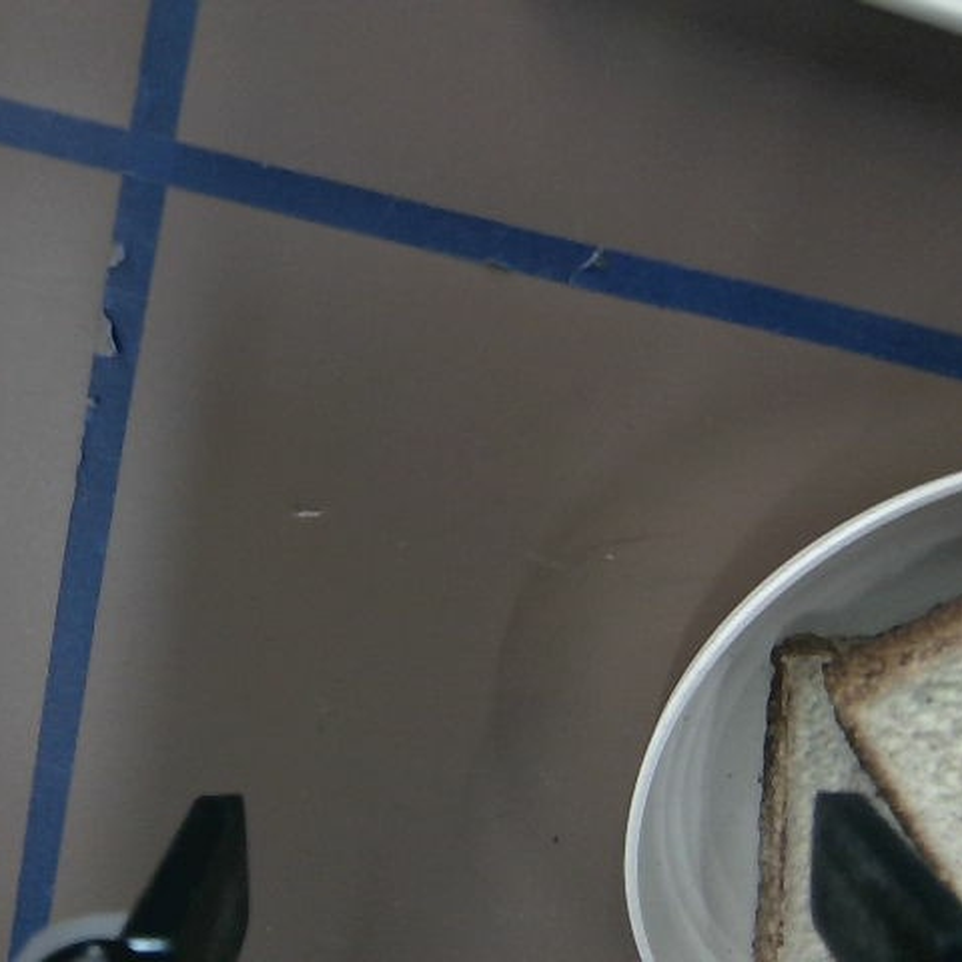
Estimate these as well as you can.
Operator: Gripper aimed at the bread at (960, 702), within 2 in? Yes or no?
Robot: No
